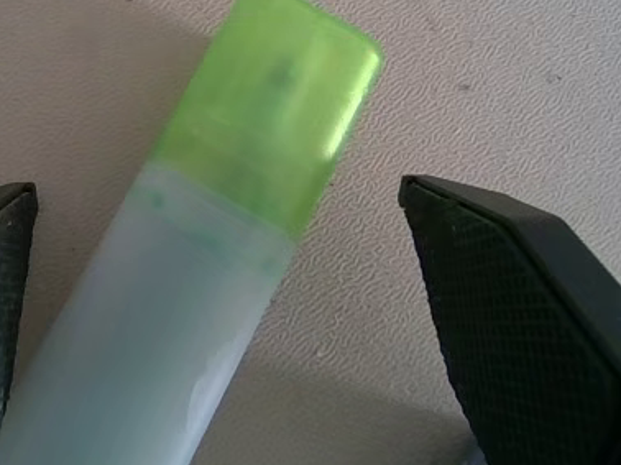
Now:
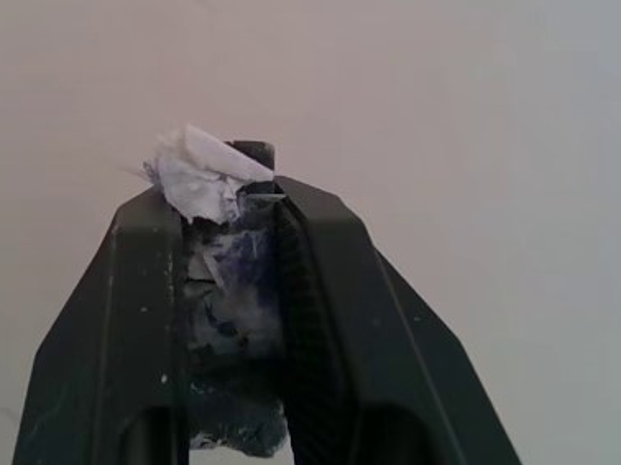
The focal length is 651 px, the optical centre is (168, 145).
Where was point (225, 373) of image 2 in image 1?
moved
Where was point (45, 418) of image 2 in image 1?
on the gripper
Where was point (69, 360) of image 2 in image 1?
on the gripper
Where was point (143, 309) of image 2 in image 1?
on the gripper
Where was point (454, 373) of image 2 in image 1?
on the gripper
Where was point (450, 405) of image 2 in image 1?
on the gripper
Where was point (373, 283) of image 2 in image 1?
on the gripper
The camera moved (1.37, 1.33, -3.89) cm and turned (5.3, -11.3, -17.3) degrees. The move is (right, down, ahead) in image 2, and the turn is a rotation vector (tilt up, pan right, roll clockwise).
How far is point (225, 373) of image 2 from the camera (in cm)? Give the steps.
Same point in image 1: it moved, so can't triangulate
Estimated depth ≈ 7.8 cm
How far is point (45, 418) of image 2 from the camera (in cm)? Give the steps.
Same point in image 1: it moves with the camera, so can't triangulate
Estimated depth ≈ 5.9 cm
